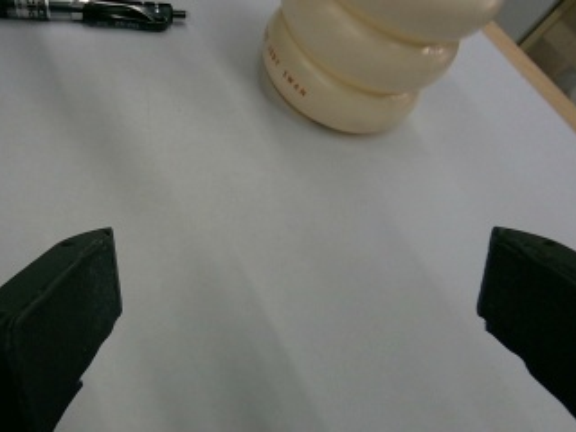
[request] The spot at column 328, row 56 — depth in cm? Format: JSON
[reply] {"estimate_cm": 19.4}
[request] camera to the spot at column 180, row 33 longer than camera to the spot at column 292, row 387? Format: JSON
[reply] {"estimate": true}
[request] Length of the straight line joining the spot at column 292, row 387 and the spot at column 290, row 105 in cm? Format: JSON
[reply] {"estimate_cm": 15.6}
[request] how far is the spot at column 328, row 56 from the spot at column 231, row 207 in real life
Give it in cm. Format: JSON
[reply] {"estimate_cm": 8.9}
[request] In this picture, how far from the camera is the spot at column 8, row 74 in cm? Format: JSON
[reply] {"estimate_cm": 17.5}
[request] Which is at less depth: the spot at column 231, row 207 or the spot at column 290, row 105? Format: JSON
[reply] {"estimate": "spot at column 231, row 207"}
